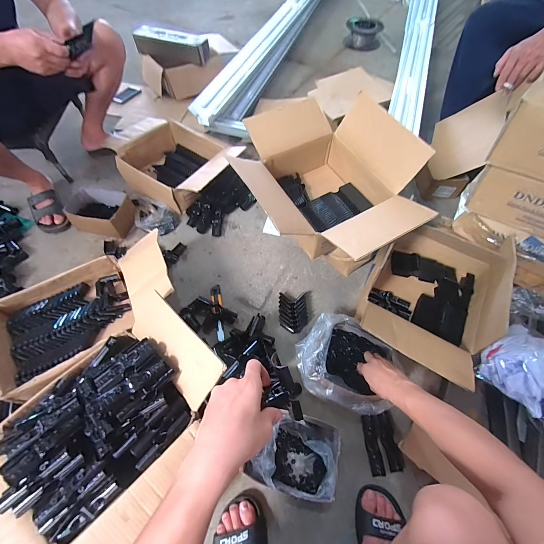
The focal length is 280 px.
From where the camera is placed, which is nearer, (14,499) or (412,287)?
(14,499)

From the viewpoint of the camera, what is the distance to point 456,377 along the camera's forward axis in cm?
59.7

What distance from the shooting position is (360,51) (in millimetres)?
1800

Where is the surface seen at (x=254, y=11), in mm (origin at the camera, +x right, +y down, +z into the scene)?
(-136, -1973, 2155)

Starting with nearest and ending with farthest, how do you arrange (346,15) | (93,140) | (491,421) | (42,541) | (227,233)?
(42,541) < (491,421) < (227,233) < (93,140) < (346,15)

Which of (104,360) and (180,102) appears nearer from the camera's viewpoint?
(104,360)

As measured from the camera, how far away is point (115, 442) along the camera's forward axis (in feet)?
1.853

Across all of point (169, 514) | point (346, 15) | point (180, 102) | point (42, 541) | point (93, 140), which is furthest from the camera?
point (346, 15)

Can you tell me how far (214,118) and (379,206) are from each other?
2.544 ft

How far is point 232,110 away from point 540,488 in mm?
1421

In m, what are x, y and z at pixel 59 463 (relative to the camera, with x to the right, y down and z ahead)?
(-0.393, 0.354, 0.532)

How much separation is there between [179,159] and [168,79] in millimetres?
500

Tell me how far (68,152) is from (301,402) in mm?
1419

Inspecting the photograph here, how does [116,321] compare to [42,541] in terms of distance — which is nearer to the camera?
[42,541]

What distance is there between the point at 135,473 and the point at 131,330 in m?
0.306

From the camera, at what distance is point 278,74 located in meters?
1.637

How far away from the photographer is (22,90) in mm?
966

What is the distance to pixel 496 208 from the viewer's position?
2.284ft

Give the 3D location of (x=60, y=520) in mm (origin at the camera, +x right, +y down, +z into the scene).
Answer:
(-383, 450, 521)

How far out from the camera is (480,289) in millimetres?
799

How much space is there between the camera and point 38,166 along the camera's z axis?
116.7cm

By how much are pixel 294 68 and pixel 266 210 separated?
1.420 meters

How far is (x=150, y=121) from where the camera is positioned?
122.1 cm
